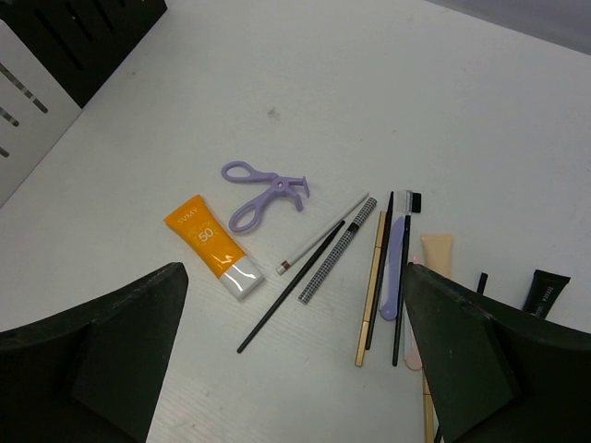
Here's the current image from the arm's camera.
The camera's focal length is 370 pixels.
- Is the gold pencil @ [371, 292]'s pixel column index in the image lower than the orange tube's?
- No
- Excluding the object nearer the right edge of the view, which one remains, the checkered pencil @ [337, 250] or the orange tube?
- The orange tube
- Which of the gripper's sides, right or left, faces the checkered pencil @ [337, 250] from the wrist camera's view?
- Right
